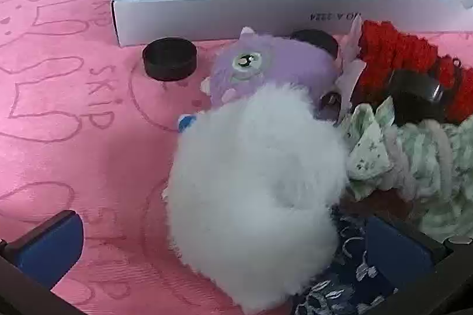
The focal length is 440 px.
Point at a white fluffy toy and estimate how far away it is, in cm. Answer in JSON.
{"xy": [258, 196], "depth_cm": 16.0}
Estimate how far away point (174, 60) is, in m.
0.263
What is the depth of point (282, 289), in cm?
15.6
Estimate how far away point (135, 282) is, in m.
0.174
